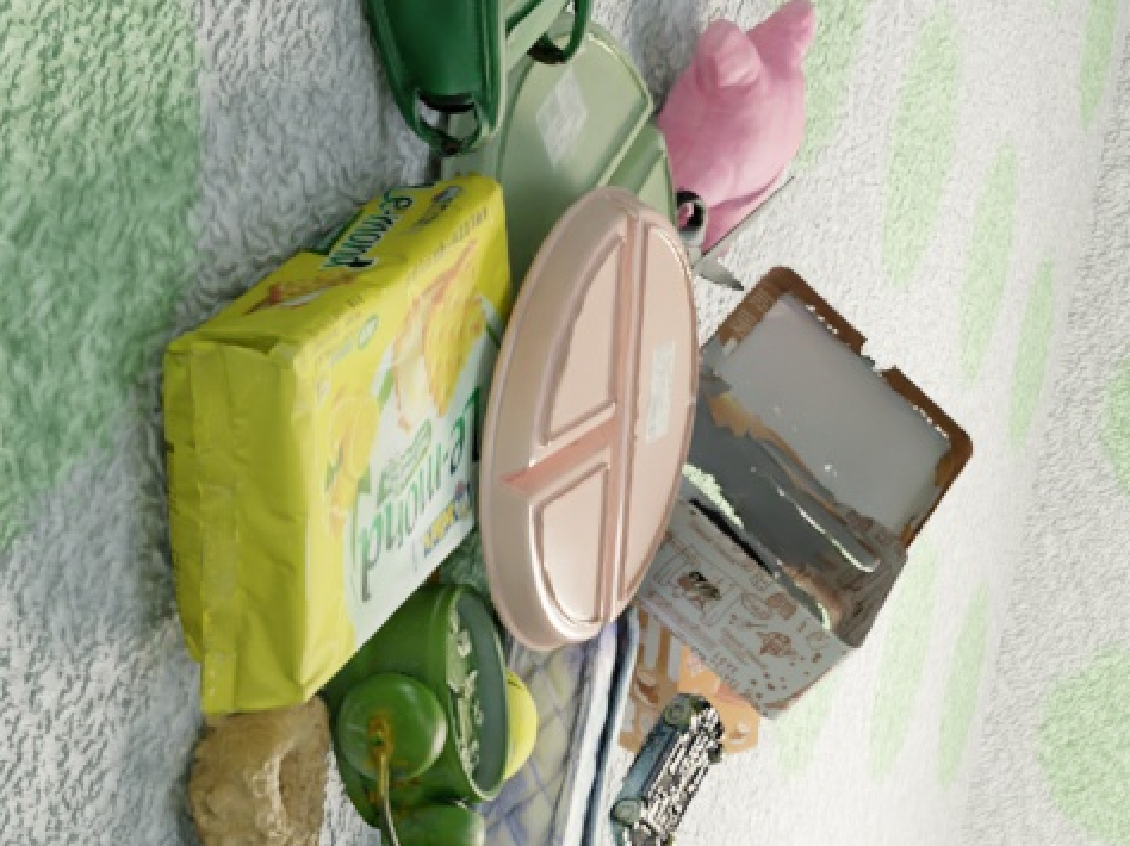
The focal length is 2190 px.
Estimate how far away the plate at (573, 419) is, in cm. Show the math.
Edge pixels: (634, 194), (535, 650)
True span ≈ 22.7 cm
Span in the image = sqrt((634 - 535)^2 + (650 - 194)^2) = 467 px
Distance = focal length * true span / span in the image = 2190 * 22.7 / 467 = 106.5 cm
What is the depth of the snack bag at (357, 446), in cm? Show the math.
Edge pixels: (497, 183), (210, 715)
True span ≈ 25.2 cm
Span in the image = sqrt((497 - 210)^2 + (715 - 183)^2) = 604 px
Distance = focal length * true span / span in the image = 2190 * 25.2 / 604 = 91.4 cm
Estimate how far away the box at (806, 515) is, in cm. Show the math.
Edge pixels: (898, 369), (669, 633)
True span ≈ 21.0 cm
Span in the image = sqrt((898 - 669)^2 + (633 - 369)^2) = 349 px
Distance = focal length * true span / span in the image = 2190 * 21.0 / 349 = 131.8 cm
